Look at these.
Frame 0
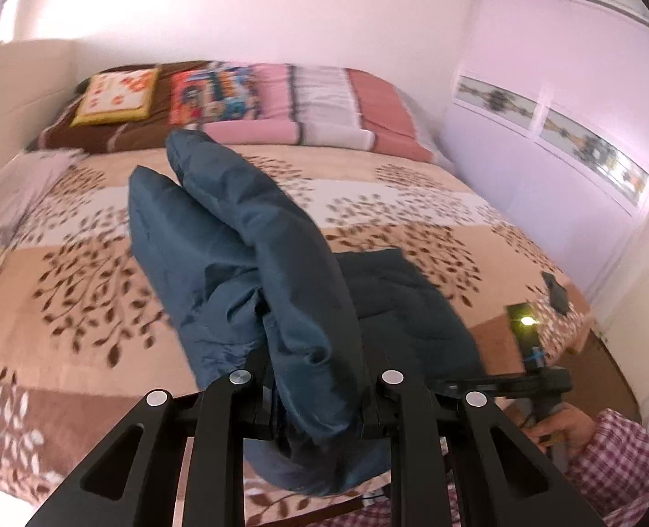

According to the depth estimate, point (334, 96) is 1.20 m from the camera.
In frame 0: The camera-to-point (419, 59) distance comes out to 1.49 m.
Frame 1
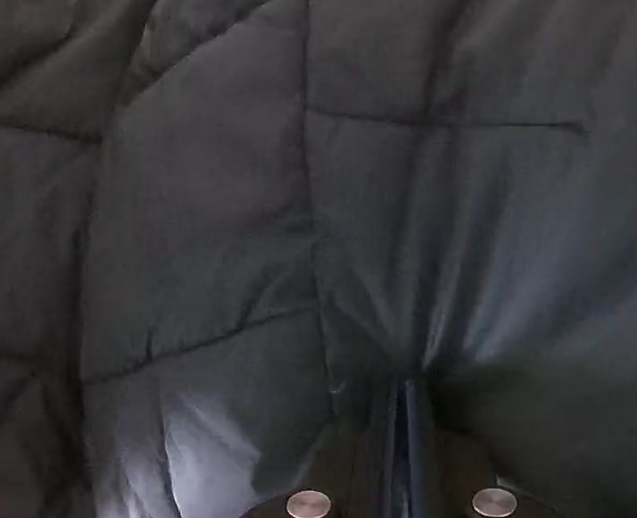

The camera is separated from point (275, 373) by 0.13 m.
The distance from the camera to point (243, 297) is 0.14 m.
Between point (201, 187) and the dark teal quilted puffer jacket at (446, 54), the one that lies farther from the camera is point (201, 187).
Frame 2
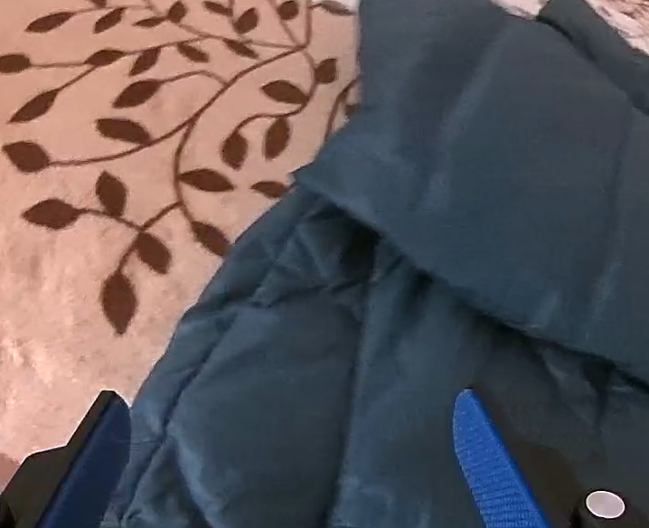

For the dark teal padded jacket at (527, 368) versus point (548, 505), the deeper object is the dark teal padded jacket at (527, 368).
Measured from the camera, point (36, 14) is 0.29 m away.
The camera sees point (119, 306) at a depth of 0.20 m.
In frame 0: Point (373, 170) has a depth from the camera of 0.98 m.
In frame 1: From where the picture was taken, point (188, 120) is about 0.16 m away.
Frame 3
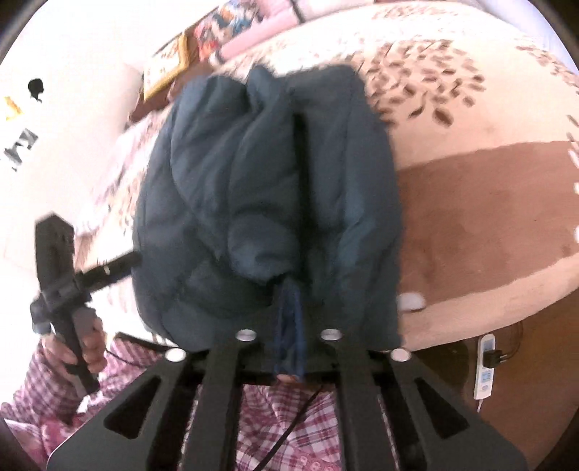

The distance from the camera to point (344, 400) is 0.05 m.
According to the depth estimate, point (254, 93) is 0.15 m from the camera.
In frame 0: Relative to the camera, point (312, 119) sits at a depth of 1.10 m.
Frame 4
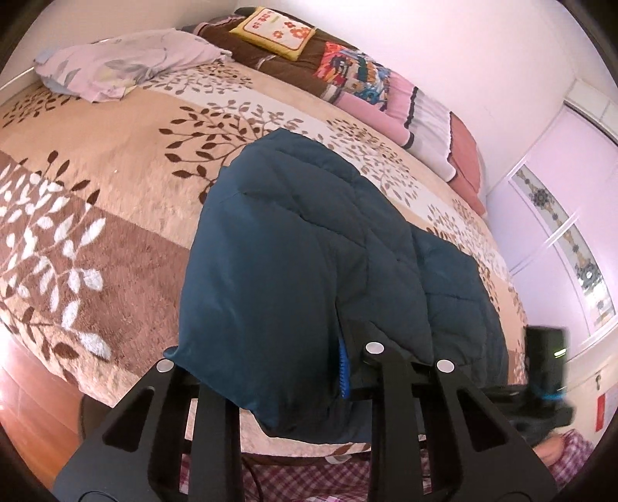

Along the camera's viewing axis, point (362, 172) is 0.53 m out.
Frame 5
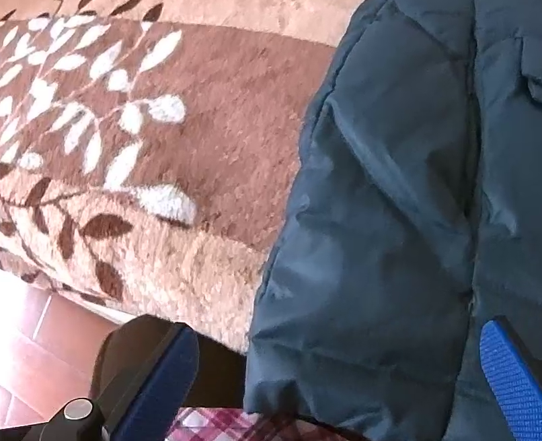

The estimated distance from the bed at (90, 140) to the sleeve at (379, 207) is 0.17 m.
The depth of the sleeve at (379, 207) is 0.15 m.
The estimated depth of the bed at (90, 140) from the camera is 0.23 m.
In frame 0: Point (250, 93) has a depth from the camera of 0.97 m.
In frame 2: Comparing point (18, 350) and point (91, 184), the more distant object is point (91, 184).
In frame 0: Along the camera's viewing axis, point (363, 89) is 1.33 m out.
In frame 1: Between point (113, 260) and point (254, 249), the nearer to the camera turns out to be point (254, 249).
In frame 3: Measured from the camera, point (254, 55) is 0.57 m away.
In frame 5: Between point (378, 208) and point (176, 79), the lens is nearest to point (378, 208).
